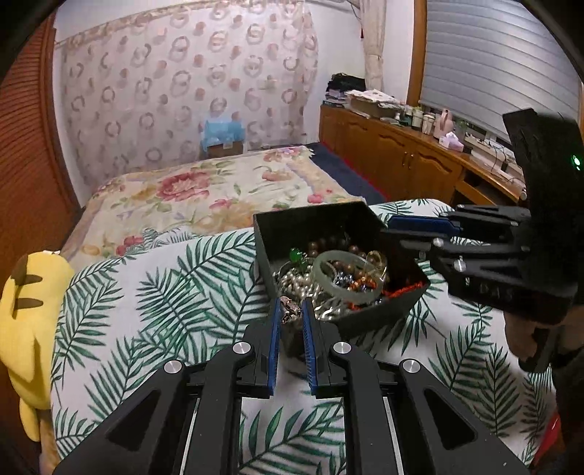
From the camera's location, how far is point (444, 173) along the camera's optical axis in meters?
1.046

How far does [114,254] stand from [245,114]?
166.3cm

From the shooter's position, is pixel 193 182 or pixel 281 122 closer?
pixel 193 182

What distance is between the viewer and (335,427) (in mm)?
129

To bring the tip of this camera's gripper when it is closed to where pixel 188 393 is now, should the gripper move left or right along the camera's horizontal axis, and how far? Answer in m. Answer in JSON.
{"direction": "left", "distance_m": 0.036}

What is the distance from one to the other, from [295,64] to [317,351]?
87.11 inches

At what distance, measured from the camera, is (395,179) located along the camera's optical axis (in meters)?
1.424

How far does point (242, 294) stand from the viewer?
0.216m

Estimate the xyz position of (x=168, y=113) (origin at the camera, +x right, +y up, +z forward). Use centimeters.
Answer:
(-101.9, 112.0, 139.7)

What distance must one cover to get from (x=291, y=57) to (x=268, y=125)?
0.717 m

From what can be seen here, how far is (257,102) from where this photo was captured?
5.489 feet

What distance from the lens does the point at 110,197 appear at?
82.8 cm

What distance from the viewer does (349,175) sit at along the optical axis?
1.093m

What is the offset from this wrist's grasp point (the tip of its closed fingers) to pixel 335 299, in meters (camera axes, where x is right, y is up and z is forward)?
(0.038, -0.008, 0.056)

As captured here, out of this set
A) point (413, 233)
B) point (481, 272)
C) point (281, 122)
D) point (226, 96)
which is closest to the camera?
point (481, 272)

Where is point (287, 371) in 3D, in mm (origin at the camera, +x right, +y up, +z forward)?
(-4, -100, 164)

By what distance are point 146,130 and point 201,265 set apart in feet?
6.191

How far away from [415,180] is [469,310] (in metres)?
1.328

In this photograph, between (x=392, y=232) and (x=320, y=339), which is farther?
(x=392, y=232)

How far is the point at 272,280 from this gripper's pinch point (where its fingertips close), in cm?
3.9

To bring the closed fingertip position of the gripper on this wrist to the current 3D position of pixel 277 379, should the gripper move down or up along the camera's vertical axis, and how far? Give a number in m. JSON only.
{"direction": "down", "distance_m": 0.070}

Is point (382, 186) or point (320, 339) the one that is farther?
point (382, 186)

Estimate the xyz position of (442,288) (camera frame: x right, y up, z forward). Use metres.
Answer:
(0.187, -0.049, 0.231)

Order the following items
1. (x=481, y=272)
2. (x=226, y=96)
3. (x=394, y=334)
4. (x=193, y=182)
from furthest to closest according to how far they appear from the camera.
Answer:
(x=226, y=96) > (x=193, y=182) > (x=394, y=334) > (x=481, y=272)

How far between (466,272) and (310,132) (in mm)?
2320

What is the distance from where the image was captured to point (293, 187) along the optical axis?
969 mm

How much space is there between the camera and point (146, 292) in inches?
8.07
